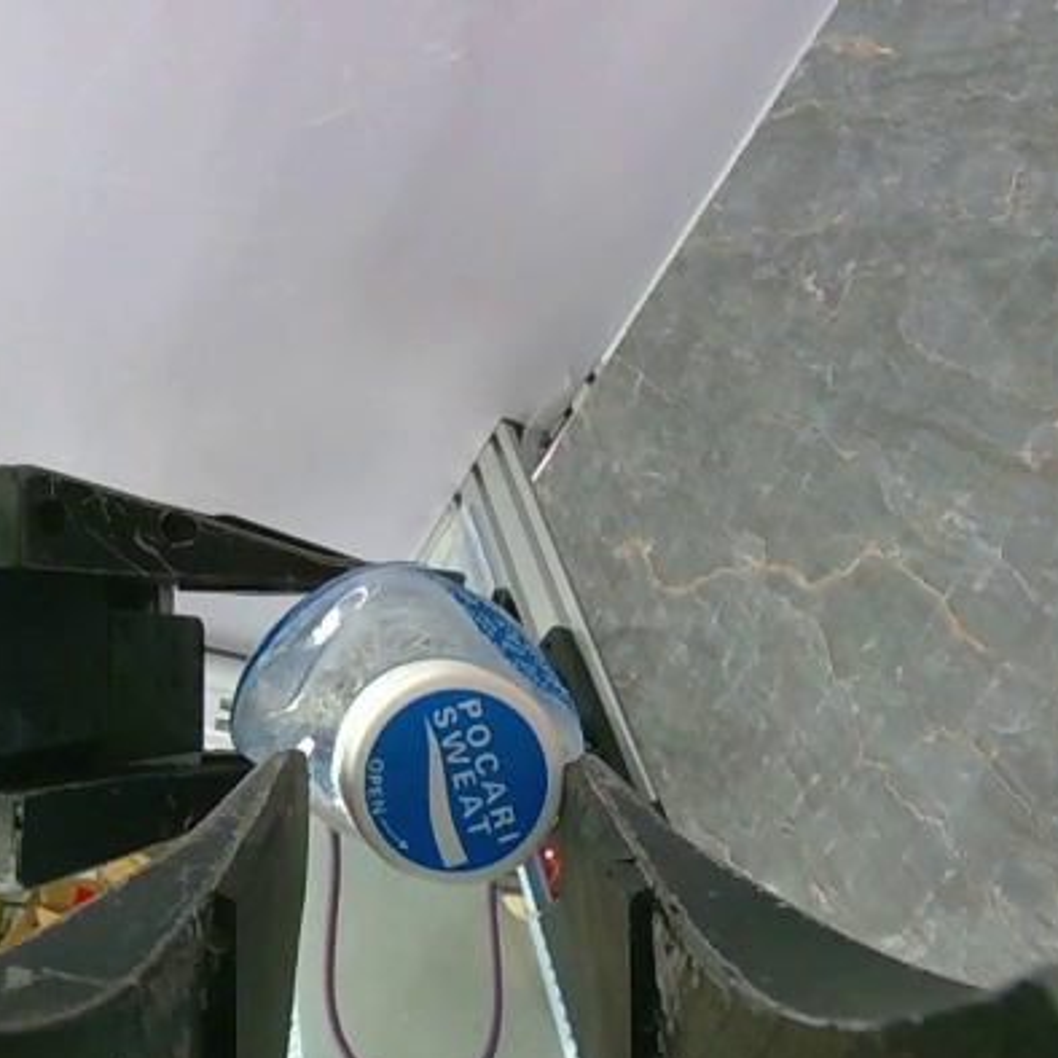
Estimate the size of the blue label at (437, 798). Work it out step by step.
Actual size: about 2.5 cm
Edges: (391, 845), (520, 716)
Size in pixels = sqrt((520 - 391)^2 + (845 - 716)^2) = 182 px
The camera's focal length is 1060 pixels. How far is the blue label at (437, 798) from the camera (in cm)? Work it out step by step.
Distance = focal length * actual size / size in pixels = 1060 * 2.5 / 182 = 14.6 cm
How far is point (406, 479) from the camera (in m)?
0.823
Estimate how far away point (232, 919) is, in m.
0.091
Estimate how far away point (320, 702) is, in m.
0.176
